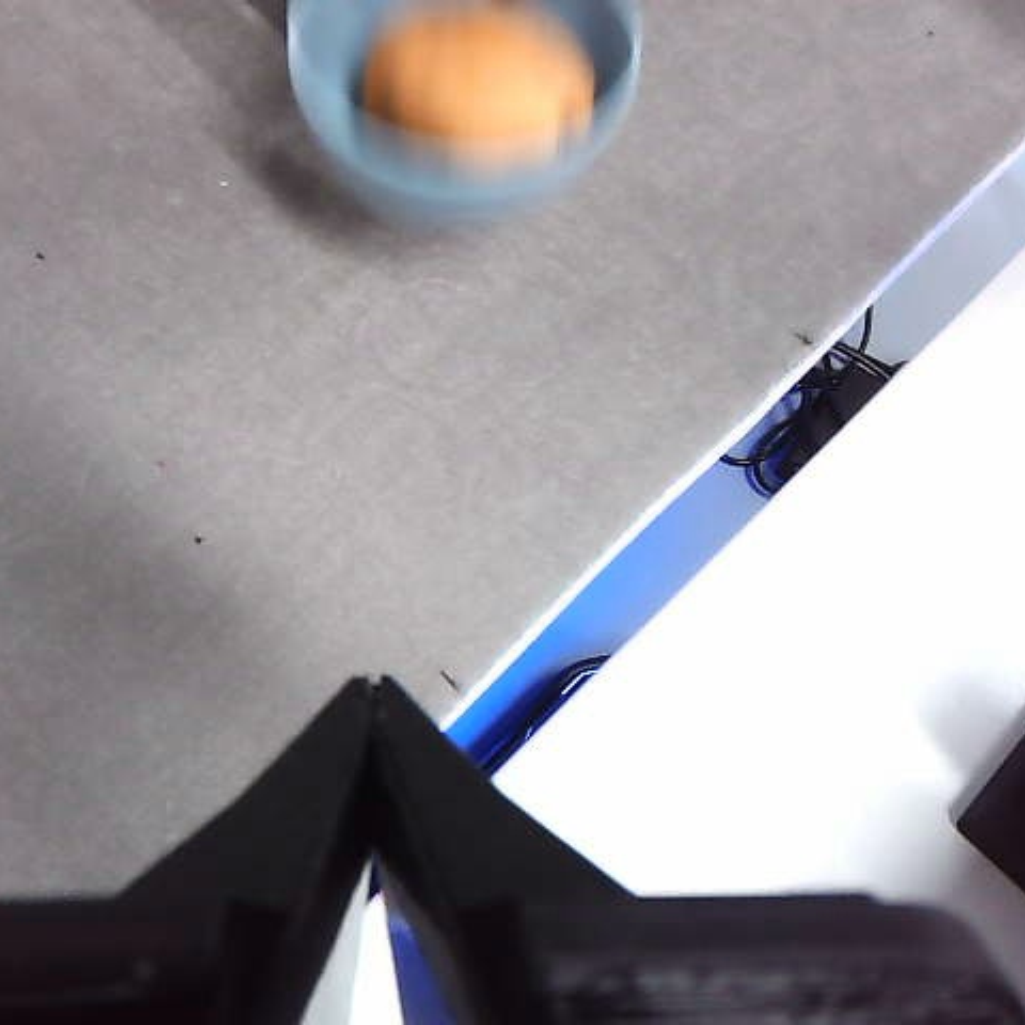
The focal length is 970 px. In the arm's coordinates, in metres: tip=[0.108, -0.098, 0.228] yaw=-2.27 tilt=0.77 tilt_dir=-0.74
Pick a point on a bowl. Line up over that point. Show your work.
Bowl: pixel (464, 107)
Spot straight below the gripper: (349, 864)
Offset right in the image ≈ 0.042 m
Offset up in the image ≈ 0.268 m
Image right, in the arm's axes = (cos(yaw), sin(yaw)) = (cos(-2.27), sin(-2.27)) = (-0.644, -0.765)
Image up, in the arm's axes = (-sin(yaw), cos(yaw)) = (0.765, -0.644)
Move = offset right × image right + offset up × image up = 0.042 × (-0.644, -0.765) + 0.268 × (0.765, -0.644) = (0.178, -0.205) m
Goal = tip + move = (0.108, -0.098) + (0.178, -0.205) = (0.286, -0.303) m
Length of the move = √(0.178² + (-0.205)²) = 0.271 m
Already lined up (within 0.02 m)? 0.271 ≥ 0.02, so no
